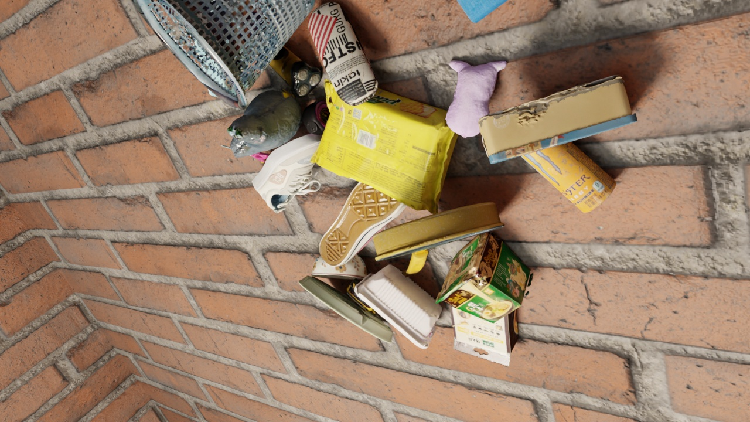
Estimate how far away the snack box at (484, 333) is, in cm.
98.3
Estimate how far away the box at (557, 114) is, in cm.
64.5
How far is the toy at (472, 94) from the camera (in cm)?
74.0
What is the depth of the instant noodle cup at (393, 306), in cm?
102.6
